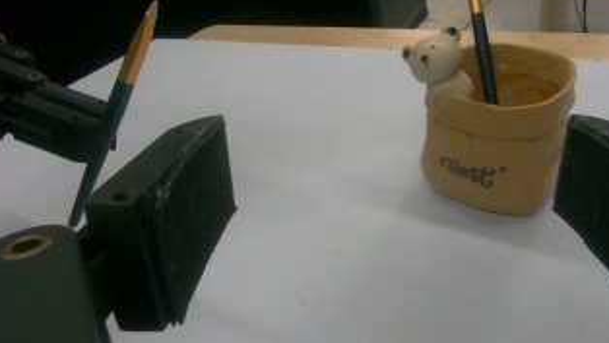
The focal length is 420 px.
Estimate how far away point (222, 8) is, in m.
1.524
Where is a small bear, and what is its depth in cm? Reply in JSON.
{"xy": [431, 57], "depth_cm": 21.0}
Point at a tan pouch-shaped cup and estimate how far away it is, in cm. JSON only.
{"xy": [491, 154], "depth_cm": 21.9}
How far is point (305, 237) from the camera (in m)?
0.262
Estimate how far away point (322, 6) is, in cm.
153.1
